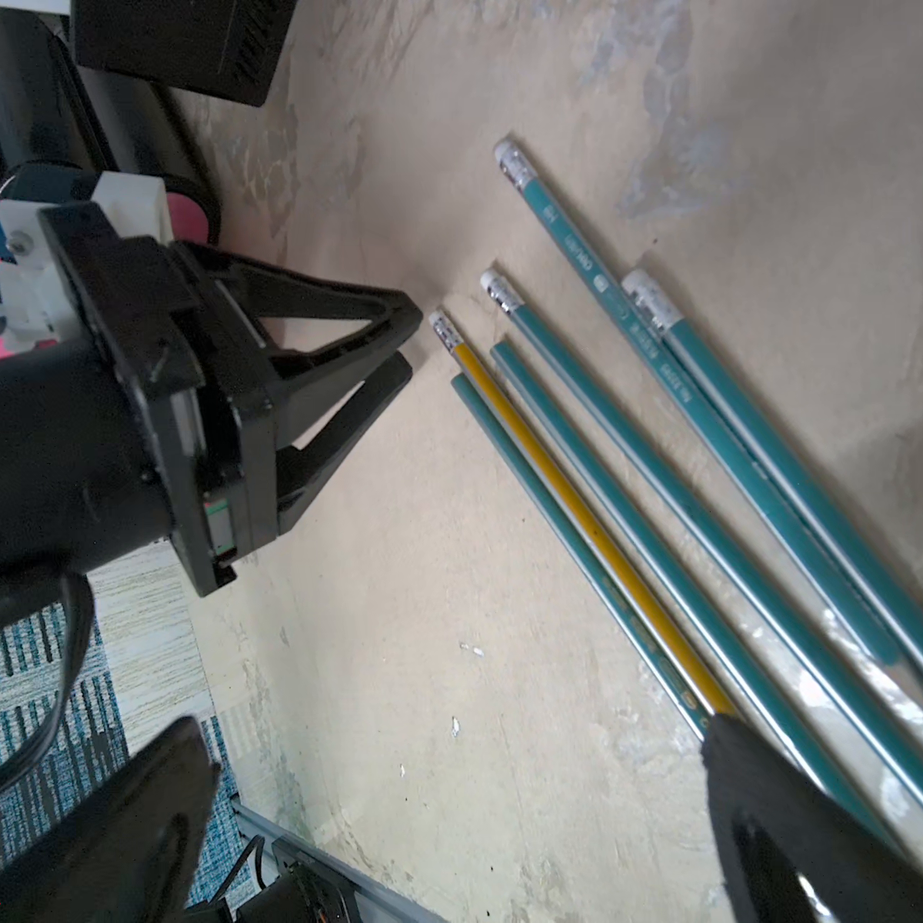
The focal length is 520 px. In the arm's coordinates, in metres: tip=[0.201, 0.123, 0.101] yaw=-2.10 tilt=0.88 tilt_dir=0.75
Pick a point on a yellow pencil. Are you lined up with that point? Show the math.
Yellow pencil: pixel (589, 529)
Going straight down, the gripper lands at: (687, 598)
Error right in the picture ≈ -0.032 m
Error up in the picture ≈ 0.010 m
Picture right, in the arm's axes = (cos(yaw), sin(yaw)) = (cos(-2.10), sin(-2.10)) = (-0.505, -0.863)
Picture up, in the arm's axes = (-sin(yaw), cos(yaw)) = (0.863, -0.505)
Move = error right * picture right + error up * picture up = -0.032 * (-0.505, -0.863) + 0.010 * (0.863, -0.505) = (0.025, 0.023) m
Goal = tip + move = (0.201, 0.123) + (0.025, 0.023) = (0.226, 0.146) m
Distance to move = sqrt(0.025^2 + 0.023^2) = 0.034 m
Lined up (within 0.02 m)? 0.034 >= 0.02, so no
